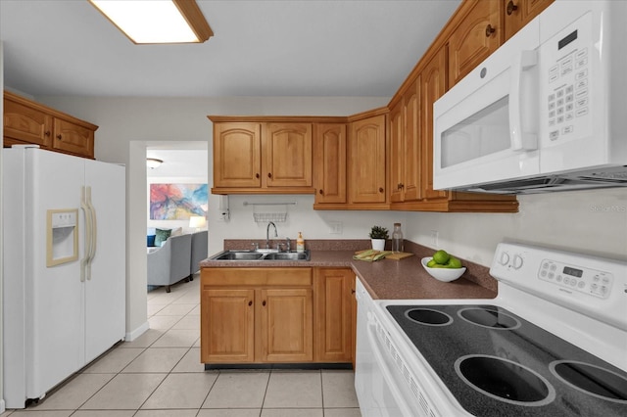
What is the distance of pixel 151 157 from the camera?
570 centimetres

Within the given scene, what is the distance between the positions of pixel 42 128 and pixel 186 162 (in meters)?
3.95

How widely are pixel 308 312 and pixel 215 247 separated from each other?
3.97 ft

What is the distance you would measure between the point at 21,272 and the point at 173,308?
2.12m

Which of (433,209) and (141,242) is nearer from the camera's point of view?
(433,209)

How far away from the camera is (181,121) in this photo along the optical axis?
308cm

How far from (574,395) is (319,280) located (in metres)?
1.79

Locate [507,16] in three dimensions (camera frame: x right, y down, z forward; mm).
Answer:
(669, -662, 1069)

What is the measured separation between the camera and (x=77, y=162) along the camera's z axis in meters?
2.36

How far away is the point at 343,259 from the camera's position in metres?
2.53

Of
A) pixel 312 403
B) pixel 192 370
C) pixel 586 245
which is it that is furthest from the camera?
pixel 192 370

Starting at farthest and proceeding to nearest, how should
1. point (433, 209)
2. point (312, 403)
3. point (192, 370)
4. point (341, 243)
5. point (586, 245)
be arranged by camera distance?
point (341, 243) > point (192, 370) > point (312, 403) > point (433, 209) > point (586, 245)

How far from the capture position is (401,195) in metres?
2.21

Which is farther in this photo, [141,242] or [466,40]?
[141,242]

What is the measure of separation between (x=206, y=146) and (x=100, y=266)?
1433 mm

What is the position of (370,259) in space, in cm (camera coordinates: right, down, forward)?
(44, 40, 240)

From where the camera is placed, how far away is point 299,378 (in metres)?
2.35

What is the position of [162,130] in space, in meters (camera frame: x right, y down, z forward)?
(-1.50, -0.77, 3.08)

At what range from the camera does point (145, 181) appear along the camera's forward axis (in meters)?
3.29

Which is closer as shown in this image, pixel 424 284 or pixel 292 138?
pixel 424 284

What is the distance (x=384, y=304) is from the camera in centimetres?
137

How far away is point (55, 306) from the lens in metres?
2.17

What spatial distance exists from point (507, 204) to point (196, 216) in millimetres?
6950
